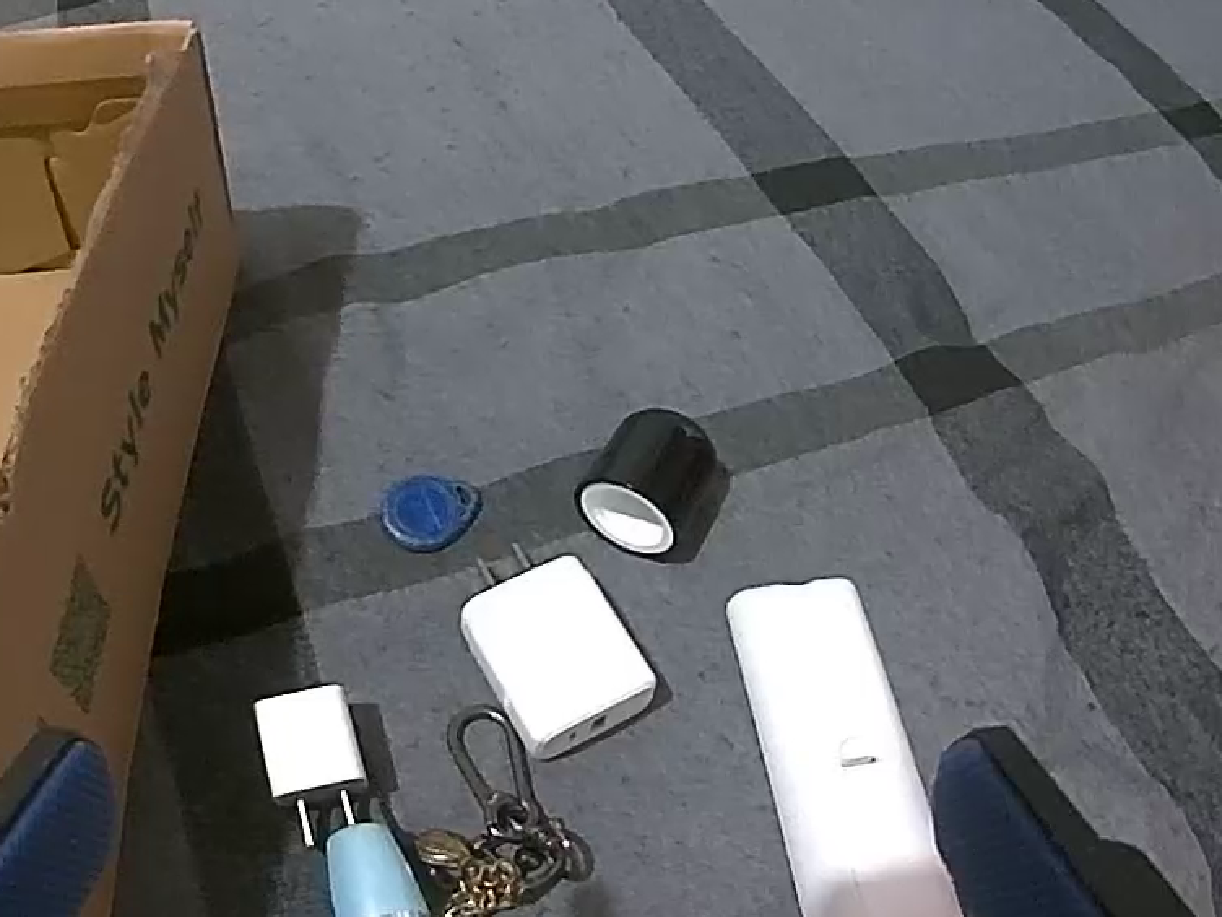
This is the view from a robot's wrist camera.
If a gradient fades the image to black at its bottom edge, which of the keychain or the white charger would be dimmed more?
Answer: the keychain
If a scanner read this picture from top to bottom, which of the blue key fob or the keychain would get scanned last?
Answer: the keychain
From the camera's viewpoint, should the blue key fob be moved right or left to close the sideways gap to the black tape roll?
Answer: right
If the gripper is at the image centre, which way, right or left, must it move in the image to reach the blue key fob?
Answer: left
